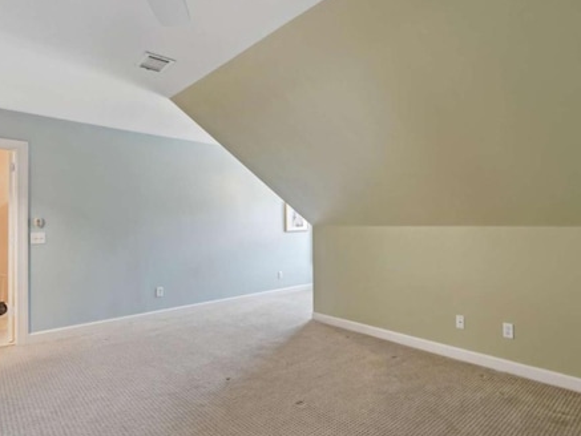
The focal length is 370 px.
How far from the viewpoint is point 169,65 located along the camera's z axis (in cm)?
293

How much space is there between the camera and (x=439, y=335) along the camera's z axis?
3.34m

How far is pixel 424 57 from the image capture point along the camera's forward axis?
6.80 ft

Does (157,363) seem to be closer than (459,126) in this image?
No

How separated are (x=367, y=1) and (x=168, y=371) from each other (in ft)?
10.2

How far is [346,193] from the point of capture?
3.70 metres

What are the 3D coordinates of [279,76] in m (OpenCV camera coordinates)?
(-0.07, -1.04, 2.73)

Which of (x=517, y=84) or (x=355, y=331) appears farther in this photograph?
(x=355, y=331)

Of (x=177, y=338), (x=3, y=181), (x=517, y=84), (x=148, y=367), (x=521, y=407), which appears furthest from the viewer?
(x=3, y=181)

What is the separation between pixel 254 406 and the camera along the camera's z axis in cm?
253

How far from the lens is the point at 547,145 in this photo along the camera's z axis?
2147 millimetres

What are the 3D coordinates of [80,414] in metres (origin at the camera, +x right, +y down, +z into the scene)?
(-1.34, 1.27, 2.55)

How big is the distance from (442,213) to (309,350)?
1.80 m

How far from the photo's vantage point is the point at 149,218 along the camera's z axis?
4.95m

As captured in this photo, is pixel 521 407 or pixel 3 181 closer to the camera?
pixel 521 407

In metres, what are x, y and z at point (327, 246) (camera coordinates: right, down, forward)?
(0.48, 0.35, 4.53)

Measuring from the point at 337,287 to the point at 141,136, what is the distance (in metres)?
3.11

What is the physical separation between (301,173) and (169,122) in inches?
69.7

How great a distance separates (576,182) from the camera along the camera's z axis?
2.24m

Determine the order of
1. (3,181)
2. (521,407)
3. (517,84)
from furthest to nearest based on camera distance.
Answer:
(3,181)
(521,407)
(517,84)

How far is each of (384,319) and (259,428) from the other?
2007 mm

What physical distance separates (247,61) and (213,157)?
2.91 m

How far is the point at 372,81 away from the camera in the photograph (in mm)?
2390
